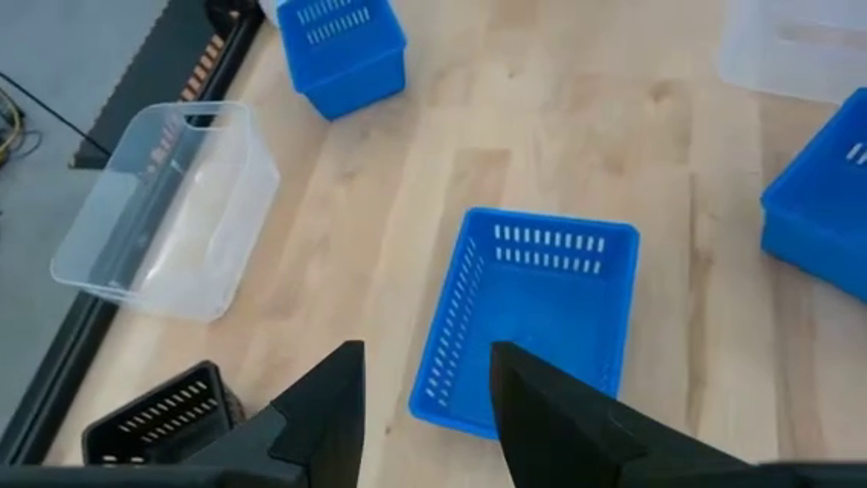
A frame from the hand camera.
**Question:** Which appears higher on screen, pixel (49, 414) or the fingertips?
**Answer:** the fingertips

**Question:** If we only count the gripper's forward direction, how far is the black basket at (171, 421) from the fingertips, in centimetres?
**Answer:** 22.3

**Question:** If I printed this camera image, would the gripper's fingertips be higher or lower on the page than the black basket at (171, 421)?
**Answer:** higher

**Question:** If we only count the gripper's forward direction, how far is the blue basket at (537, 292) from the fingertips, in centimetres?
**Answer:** 24.4

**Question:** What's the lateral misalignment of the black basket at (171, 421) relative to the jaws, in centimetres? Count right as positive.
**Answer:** -17.5

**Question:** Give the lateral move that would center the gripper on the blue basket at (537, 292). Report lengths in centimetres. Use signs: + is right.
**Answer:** 10.2

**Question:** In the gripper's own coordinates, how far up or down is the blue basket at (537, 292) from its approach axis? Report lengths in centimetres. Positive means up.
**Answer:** -7.8

